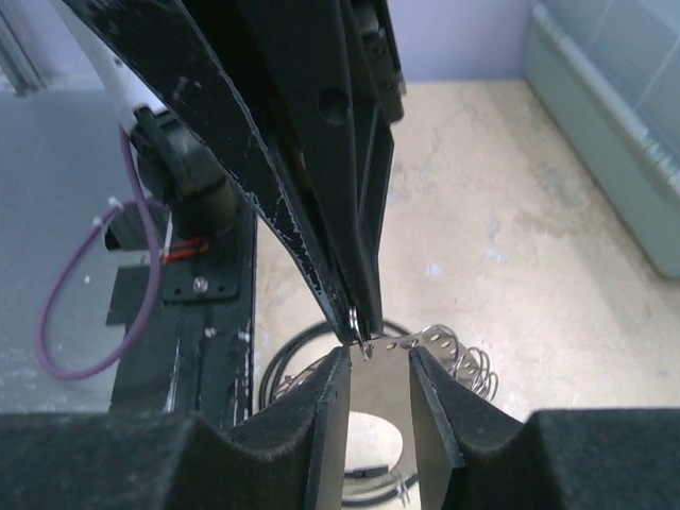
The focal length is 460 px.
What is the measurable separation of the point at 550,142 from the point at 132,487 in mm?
650

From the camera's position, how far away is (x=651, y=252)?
0.454 m

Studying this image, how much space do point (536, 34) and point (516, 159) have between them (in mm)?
187

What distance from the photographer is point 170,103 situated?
11.6 centimetres

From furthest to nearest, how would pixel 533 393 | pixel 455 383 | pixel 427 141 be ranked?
pixel 427 141, pixel 533 393, pixel 455 383

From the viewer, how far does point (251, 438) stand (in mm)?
75

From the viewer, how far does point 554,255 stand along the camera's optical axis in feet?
1.562

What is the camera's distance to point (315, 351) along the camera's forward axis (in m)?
0.418

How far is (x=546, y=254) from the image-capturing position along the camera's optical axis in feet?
1.567

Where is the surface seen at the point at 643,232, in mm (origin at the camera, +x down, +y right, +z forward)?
(-25, 324, 461)

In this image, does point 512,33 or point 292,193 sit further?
point 512,33

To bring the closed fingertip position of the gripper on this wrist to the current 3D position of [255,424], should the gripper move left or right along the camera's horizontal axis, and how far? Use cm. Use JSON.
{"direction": "left", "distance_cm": 2.8}

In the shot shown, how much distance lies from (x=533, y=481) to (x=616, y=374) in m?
0.435

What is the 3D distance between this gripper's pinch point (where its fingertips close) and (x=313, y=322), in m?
0.294

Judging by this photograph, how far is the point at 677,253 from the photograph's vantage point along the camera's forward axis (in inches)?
16.52

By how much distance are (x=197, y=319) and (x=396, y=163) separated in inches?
11.63

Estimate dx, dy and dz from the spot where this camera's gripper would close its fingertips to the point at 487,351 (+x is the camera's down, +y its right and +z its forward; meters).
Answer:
(0.060, 0.122, 0.265)

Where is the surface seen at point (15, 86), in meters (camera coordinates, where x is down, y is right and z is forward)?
(-0.218, -0.417, 0.640)

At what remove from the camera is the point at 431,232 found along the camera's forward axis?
1.640ft

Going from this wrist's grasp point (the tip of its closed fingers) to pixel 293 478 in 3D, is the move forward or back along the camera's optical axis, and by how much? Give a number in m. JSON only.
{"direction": "back", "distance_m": 0.087}

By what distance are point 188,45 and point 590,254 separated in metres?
0.483

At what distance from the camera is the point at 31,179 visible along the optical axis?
548mm

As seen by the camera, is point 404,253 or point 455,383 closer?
point 455,383

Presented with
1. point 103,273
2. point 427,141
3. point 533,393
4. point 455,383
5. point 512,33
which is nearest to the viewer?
point 455,383

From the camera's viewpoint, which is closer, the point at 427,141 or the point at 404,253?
the point at 404,253

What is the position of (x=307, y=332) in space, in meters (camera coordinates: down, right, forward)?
(0.071, -0.029, 0.428)

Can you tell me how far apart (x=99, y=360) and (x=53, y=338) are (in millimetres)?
50
